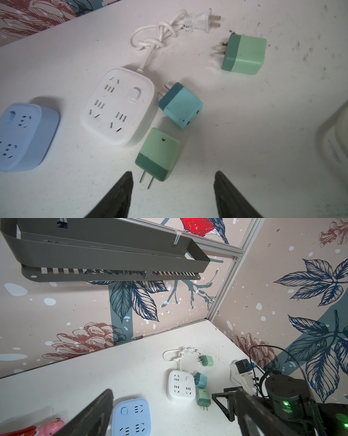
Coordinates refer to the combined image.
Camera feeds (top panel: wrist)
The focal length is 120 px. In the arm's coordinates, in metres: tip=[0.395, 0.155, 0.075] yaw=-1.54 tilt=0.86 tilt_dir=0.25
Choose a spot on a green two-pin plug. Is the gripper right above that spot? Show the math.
Green two-pin plug: at (159, 154)
Where the gripper would land: (184, 169)
Gap right in the image ≈ -0.025 m
Gap up in the image ≈ 0.016 m
Image right, in the arm's axes = (cos(yaw), sin(yaw)) = (cos(-1.54), sin(-1.54)) = (0.031, -1.000)
Image up, in the arm's axes = (-sin(yaw), cos(yaw)) = (1.000, 0.031)
Move = gap right × image right + gap up × image up = -0.025 × (0.031, -1.000) + 0.016 × (1.000, 0.031) = (0.015, 0.025) m
Goal = tip + move = (0.395, 0.155) + (0.015, 0.025) = (0.410, 0.180) m
Length of the move = √(0.015² + 0.025²) = 0.029 m
Lined up (within 0.02 m)? 0.029 ≥ 0.02, so no
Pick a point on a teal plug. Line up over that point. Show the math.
Teal plug: at (181, 105)
Where the gripper would land: (184, 169)
Gap right in the image ≈ 0.002 m
Gap up in the image ≈ 0.069 m
Image right, in the arm's axes = (cos(yaw), sin(yaw)) = (cos(-1.54), sin(-1.54)) = (0.031, -1.000)
Image up, in the arm's axes = (-sin(yaw), cos(yaw)) = (1.000, 0.031)
Move = gap right × image right + gap up × image up = 0.002 × (0.031, -1.000) + 0.069 × (1.000, 0.031) = (0.069, 0.000) m
Goal = tip + move = (0.395, 0.155) + (0.069, 0.000) = (0.464, 0.155) m
Length of the move = √(0.069² + 0.000²) = 0.069 m
Lined up before moving (within 0.02 m)? 0.069 ≥ 0.02, so no
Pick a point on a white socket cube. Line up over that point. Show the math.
White socket cube: at (118, 107)
Where the gripper would land: (184, 169)
Gap right in the image ≈ -0.081 m
Gap up in the image ≈ 0.072 m
Image right, in the arm's axes = (cos(yaw), sin(yaw)) = (cos(-1.54), sin(-1.54)) = (0.031, -1.000)
Image up, in the arm's axes = (-sin(yaw), cos(yaw)) = (1.000, 0.031)
Move = gap right × image right + gap up × image up = -0.081 × (0.031, -1.000) + 0.072 × (1.000, 0.031) = (0.069, 0.083) m
Goal = tip + move = (0.395, 0.155) + (0.069, 0.083) = (0.464, 0.238) m
Length of the move = √(0.069² + 0.083²) = 0.108 m
Lined up before moving (within 0.02 m)? 0.108 ≥ 0.02, so no
